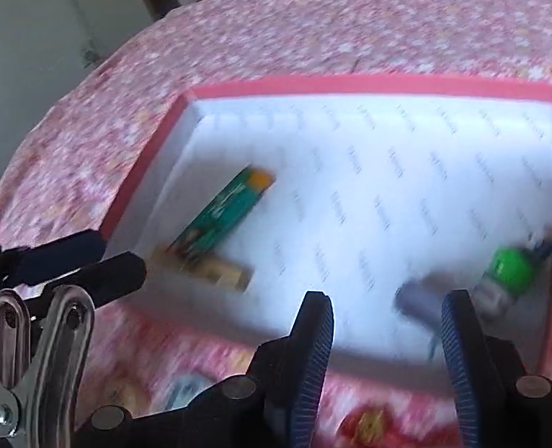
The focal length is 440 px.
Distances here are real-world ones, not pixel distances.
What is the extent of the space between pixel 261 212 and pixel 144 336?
113 millimetres

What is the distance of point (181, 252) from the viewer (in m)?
0.27

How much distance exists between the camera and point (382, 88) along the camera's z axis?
26.5cm

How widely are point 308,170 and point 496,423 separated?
228mm

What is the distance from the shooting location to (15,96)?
134.1 cm

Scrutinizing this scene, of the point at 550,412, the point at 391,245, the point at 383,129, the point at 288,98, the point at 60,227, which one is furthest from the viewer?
the point at 60,227

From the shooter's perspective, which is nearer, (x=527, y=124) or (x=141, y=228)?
(x=527, y=124)

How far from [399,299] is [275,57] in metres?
0.30

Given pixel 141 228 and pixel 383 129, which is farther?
pixel 141 228

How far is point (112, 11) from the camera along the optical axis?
1413 mm

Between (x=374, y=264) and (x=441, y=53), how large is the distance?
19.6 cm

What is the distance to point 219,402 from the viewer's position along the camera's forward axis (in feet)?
0.26

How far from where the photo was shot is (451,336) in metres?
0.10

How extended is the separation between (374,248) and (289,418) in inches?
6.52

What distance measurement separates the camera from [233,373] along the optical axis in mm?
236

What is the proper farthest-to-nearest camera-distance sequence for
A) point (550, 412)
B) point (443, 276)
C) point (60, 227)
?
point (60, 227) > point (443, 276) > point (550, 412)

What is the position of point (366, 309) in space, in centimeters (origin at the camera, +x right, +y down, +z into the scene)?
(4.4, 4.3, 21.8)

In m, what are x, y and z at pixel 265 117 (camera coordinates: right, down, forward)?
(-0.009, -0.080, 0.328)

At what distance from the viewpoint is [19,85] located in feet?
4.42

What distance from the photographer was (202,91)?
0.34 metres

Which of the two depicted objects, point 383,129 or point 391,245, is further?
point 383,129

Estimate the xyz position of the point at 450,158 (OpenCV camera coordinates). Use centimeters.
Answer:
(10.0, -3.8, 23.9)

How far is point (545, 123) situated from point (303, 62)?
0.23 metres
